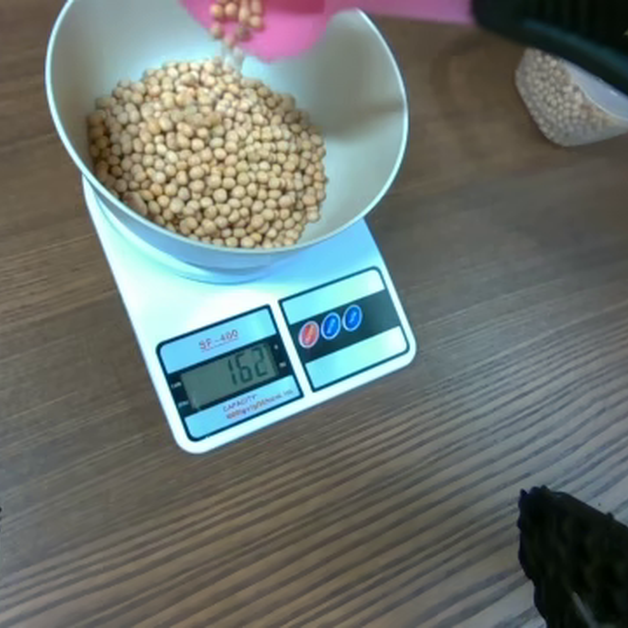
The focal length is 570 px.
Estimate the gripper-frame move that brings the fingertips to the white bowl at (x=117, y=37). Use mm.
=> 78 mm to the left; 73 mm up; 246 mm forward.
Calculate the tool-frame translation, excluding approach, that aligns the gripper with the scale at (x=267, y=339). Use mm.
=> 2 mm to the left; 79 mm down.
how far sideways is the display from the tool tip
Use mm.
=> 21 mm to the left.
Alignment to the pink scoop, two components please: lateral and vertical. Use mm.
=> 8 mm to the right; 74 mm up.
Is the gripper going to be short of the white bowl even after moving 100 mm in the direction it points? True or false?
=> True.
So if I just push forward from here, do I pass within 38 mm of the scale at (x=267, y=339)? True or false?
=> False.
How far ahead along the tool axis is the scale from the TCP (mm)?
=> Roughly 208 mm.
